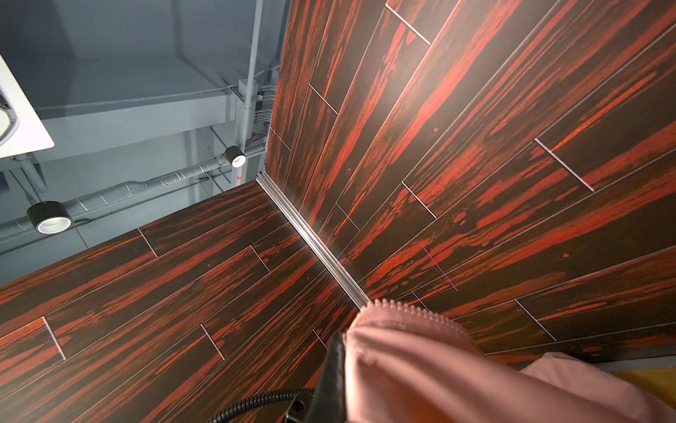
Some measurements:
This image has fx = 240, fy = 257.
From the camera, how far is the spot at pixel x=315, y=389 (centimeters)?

6.5 cm

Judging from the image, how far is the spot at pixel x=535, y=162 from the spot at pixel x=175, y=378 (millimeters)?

872 mm

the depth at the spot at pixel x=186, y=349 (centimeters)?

60.6 cm

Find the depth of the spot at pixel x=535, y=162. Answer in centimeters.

38.8 cm

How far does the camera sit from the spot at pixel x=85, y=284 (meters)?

0.586 m

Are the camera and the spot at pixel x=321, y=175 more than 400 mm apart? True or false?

true

